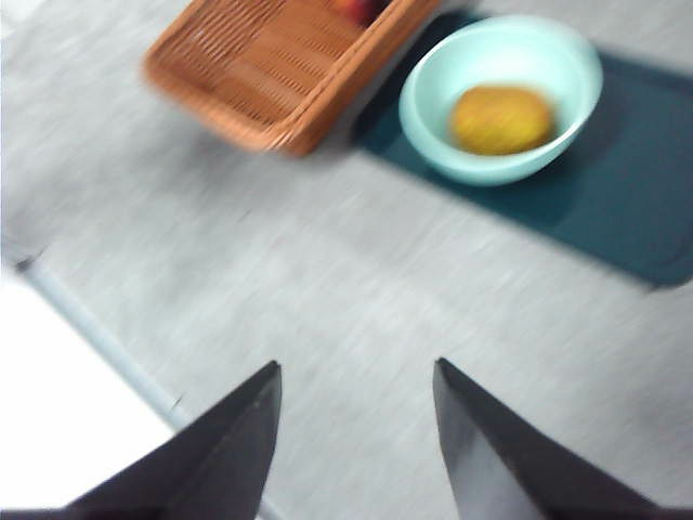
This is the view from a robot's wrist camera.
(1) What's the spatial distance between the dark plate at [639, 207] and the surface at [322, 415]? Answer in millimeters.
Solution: 249
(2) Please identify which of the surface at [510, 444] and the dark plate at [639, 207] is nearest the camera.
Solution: surface at [510, 444]
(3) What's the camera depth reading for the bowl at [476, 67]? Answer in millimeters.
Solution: 366
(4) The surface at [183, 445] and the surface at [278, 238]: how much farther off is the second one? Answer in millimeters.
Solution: 309
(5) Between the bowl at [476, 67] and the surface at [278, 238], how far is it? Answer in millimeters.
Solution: 200
